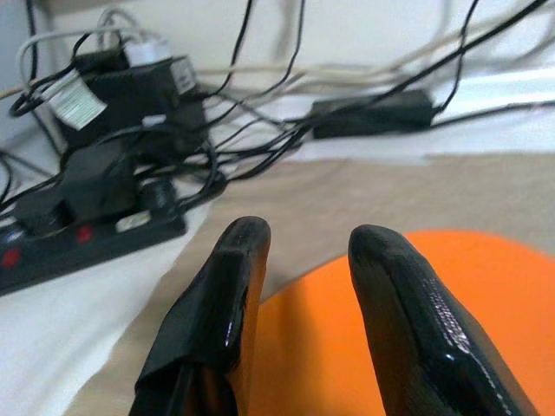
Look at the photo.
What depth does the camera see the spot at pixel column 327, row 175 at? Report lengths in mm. 342 mm
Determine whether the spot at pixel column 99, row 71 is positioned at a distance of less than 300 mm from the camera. No
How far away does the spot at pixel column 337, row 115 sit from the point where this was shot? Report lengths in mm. 399 mm
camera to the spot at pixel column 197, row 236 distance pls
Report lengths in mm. 299 mm
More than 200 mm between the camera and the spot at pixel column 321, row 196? Yes
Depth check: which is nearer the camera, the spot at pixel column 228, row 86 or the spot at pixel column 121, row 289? The spot at pixel column 121, row 289
